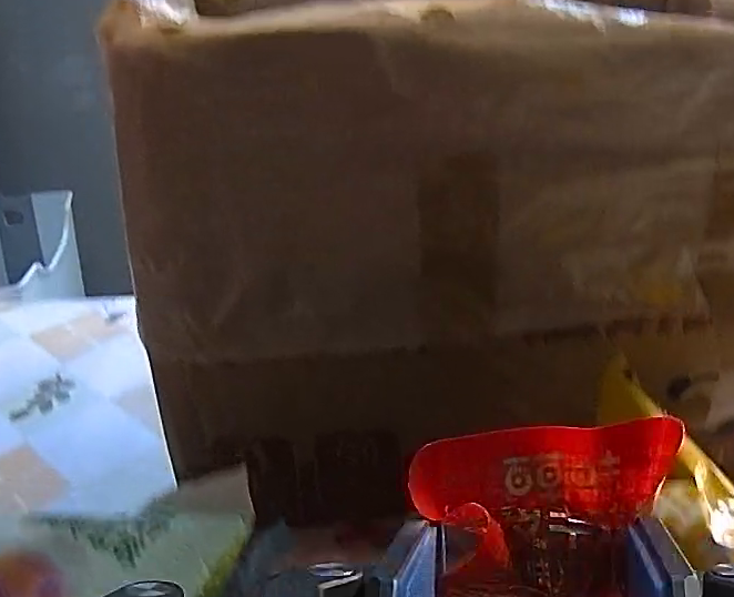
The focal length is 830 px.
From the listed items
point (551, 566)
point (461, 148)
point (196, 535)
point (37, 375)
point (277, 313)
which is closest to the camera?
point (551, 566)

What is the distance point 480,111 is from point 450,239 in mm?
48

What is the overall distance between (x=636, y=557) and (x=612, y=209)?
0.195 metres

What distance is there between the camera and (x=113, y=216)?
1535mm

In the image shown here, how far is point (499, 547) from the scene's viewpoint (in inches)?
5.40

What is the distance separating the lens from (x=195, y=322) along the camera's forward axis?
304mm

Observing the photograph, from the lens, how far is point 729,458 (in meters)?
0.356

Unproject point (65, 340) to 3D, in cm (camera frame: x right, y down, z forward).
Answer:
(-19.7, 2.5, 51.5)

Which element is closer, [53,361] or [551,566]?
[551,566]

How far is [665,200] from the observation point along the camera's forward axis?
0.291m

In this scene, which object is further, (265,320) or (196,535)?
(265,320)

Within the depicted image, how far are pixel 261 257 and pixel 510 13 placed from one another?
11.9 cm

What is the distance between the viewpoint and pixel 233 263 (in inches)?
11.57

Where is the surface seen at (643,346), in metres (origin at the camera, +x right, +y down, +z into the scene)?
(0.110, 0.019, 0.317)

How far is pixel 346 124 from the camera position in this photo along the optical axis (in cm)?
27.2

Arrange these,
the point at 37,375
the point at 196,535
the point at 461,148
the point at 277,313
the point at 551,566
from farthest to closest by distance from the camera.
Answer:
the point at 37,375 → the point at 277,313 → the point at 461,148 → the point at 196,535 → the point at 551,566

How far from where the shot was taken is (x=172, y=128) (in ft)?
0.884

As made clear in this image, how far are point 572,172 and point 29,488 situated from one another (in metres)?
0.299

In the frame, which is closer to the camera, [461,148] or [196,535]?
[196,535]

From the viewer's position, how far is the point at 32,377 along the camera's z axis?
47.4 cm

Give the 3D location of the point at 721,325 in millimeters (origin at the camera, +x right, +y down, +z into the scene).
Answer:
(143, 10, 316)

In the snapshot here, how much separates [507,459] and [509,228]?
0.158 m
